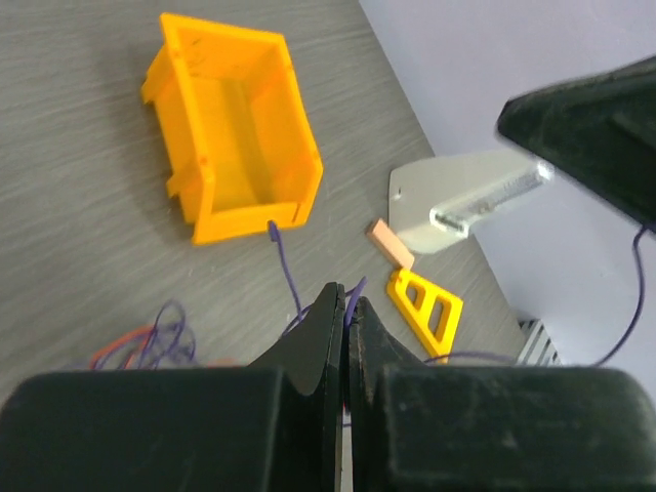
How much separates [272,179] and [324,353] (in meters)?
0.397

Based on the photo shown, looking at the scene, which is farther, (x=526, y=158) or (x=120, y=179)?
(x=526, y=158)

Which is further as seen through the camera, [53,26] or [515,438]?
[53,26]

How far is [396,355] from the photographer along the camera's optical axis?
0.288ft

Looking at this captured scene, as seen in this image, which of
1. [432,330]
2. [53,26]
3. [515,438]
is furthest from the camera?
[432,330]

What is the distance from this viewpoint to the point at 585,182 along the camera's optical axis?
0.494ft

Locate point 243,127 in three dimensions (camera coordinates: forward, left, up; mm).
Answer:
(471, 88, 124)

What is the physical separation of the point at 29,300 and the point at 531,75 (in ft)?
2.048

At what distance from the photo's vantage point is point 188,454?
31 millimetres

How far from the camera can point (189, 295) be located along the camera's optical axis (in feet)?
1.306

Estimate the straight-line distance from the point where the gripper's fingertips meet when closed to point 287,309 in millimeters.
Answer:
314

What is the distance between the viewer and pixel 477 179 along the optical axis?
499 millimetres

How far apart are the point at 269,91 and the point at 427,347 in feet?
1.185

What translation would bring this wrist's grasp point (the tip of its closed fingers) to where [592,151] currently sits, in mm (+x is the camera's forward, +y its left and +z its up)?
(-5, -84, 51)

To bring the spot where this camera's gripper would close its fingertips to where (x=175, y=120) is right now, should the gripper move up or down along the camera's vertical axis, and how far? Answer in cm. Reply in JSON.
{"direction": "up", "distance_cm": 12.4}

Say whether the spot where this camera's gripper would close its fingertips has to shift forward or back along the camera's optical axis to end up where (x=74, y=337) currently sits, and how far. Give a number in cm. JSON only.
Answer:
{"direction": "forward", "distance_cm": 18.8}

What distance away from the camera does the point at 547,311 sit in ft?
2.453

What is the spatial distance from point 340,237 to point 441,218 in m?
0.130

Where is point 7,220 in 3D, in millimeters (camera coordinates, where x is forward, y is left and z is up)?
(330, 229, 18)

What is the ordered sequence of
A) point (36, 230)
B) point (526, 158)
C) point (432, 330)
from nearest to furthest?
point (36, 230)
point (526, 158)
point (432, 330)

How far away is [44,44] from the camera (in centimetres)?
37.3

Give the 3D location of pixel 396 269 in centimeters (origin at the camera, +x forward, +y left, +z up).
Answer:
(56.9, -8.9, -3.0)

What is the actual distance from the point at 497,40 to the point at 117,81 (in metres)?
0.486

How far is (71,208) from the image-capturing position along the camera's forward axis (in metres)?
0.356

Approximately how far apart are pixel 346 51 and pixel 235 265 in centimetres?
35.6

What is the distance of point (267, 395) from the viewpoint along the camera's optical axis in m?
0.034

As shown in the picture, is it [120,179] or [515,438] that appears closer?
[515,438]
